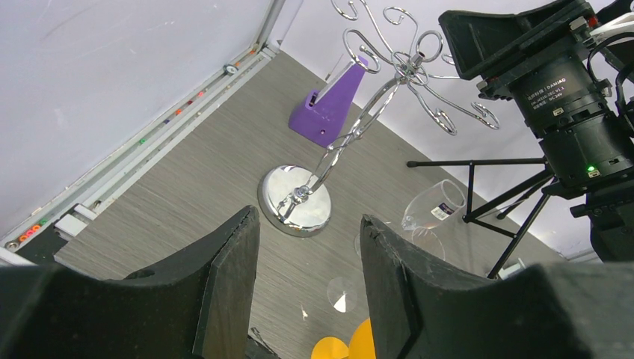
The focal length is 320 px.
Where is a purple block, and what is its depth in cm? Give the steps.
Position in the image: (318, 120)
Edge pixels: (307, 138), (348, 69)
Size in the image = sqrt((348 - 307)^2 + (138 - 69)^2) = 80 px
Actual size ≈ 17.5 cm
Distance = focal length * actual size / size in the image = 320 * 17.5 / 80 = 70.0 cm
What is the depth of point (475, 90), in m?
0.82
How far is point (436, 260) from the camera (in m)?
0.09
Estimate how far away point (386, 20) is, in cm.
77.4
